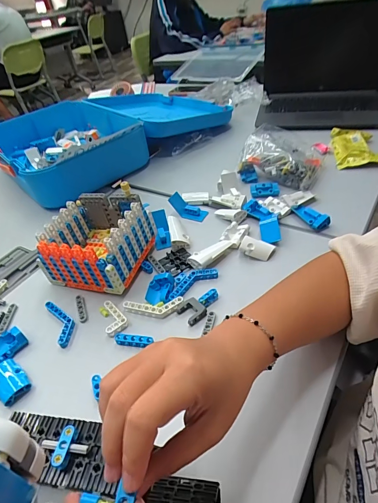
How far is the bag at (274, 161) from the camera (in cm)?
68.0
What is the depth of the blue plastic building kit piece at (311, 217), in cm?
55.1
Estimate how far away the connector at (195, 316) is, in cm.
43.2
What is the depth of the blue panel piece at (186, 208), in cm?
60.1
